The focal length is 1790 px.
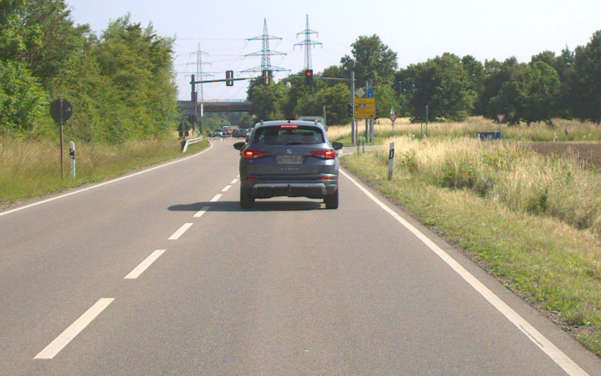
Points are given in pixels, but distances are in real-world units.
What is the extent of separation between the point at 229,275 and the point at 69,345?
18.6 feet

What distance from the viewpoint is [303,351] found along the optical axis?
39.3 ft

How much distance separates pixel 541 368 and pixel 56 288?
20.7 feet

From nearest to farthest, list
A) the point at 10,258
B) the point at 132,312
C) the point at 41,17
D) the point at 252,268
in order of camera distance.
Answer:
1. the point at 132,312
2. the point at 252,268
3. the point at 10,258
4. the point at 41,17

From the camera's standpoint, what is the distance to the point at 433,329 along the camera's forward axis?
13.3 metres

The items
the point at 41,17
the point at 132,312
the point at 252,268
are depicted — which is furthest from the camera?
the point at 41,17

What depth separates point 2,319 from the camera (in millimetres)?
13908

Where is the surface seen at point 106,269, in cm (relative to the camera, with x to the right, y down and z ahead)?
(-198, 83, 1836)

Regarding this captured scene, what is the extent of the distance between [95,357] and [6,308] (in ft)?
10.5

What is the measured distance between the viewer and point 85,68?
71642 mm

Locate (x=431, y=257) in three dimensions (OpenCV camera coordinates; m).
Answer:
(1.47, 0.78, 20.23)

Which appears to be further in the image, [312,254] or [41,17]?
[41,17]

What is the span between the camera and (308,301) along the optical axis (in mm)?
15307

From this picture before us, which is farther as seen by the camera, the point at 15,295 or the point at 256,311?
the point at 15,295

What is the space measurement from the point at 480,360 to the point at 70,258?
8989 millimetres

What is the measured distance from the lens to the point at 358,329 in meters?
13.2

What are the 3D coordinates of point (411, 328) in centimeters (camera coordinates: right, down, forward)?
(84, 105, 1348)

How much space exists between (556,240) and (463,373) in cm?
1254

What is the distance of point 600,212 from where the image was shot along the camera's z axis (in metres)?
27.0

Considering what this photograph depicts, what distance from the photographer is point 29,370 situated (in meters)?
11.2

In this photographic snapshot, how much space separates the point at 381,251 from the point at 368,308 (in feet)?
21.0

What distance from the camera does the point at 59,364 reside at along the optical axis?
37.1 ft

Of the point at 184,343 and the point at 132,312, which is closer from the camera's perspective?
the point at 184,343
